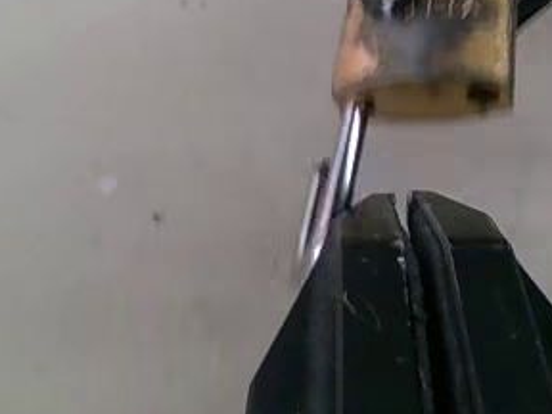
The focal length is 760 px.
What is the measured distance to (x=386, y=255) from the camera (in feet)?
0.252

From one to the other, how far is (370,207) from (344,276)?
21 millimetres

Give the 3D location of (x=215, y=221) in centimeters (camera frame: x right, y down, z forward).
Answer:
(-1.6, 0.4, 20.5)

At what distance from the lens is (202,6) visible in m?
0.259

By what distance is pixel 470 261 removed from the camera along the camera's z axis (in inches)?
2.85

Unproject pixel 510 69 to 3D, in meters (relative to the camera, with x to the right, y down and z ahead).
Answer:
(0.029, -0.017, 0.093)

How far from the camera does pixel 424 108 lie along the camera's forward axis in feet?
0.328

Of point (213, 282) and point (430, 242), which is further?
point (213, 282)

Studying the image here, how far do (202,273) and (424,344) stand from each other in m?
0.130

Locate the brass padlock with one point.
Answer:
[434, 41]

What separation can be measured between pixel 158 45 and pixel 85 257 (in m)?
0.083

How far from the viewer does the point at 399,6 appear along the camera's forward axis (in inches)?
3.81

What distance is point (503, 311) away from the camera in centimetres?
6.7

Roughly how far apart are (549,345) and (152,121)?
0.581 ft

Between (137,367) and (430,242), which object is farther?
(137,367)

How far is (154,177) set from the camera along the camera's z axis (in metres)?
0.215

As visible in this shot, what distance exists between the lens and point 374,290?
71mm
